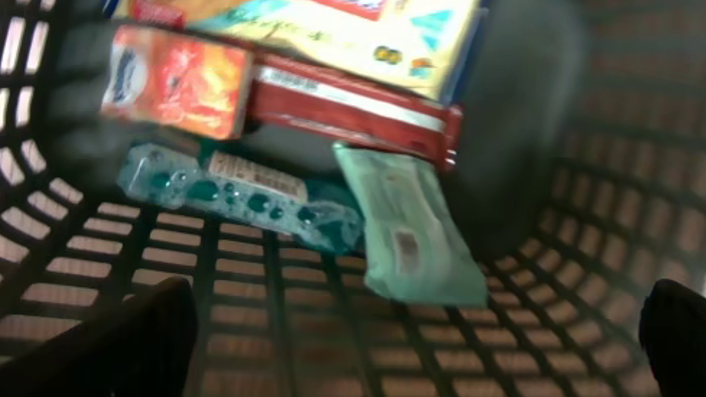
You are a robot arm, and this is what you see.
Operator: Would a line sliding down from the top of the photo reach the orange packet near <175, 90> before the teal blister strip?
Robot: Yes
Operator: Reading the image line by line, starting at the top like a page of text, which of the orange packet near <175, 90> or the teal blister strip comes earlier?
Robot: The orange packet
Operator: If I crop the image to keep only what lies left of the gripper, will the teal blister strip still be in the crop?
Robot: Yes
